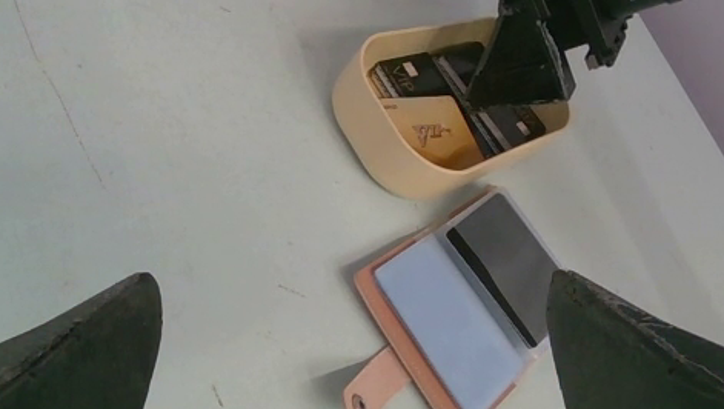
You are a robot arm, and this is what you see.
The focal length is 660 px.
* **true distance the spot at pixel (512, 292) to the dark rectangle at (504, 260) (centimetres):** 2
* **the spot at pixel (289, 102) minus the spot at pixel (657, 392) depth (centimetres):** 30
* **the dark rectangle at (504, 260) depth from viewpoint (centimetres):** 40
